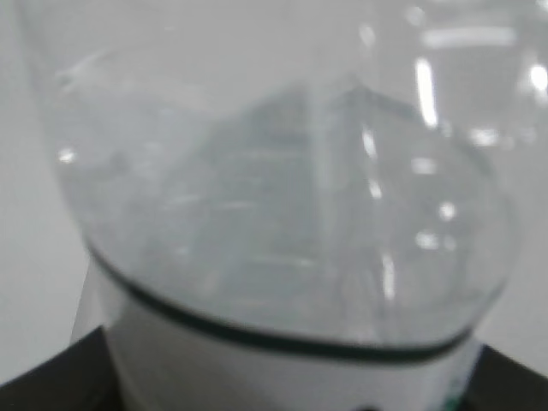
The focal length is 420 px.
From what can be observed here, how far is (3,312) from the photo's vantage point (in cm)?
34.4

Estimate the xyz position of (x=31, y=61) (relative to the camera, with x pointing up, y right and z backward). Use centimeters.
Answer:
(11.3, -21.4, -37.0)

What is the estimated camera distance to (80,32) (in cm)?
39.6

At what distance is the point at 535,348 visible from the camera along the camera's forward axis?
0.292 m

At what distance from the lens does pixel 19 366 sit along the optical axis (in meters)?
0.358

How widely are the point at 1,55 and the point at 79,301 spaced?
0.794 feet

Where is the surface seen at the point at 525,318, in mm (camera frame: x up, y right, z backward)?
(-92, 178, -303)

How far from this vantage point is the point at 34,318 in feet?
1.229

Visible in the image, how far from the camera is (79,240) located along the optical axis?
1.411 ft

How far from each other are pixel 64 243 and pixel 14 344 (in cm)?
9.7

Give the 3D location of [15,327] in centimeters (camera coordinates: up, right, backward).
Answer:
(-11.5, -21.8, -35.5)

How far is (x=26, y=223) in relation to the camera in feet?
1.199

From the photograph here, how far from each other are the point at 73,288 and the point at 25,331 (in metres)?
0.063

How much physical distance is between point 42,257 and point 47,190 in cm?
6.1

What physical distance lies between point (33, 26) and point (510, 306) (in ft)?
1.478

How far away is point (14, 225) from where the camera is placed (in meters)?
0.353

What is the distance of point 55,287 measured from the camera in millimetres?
399
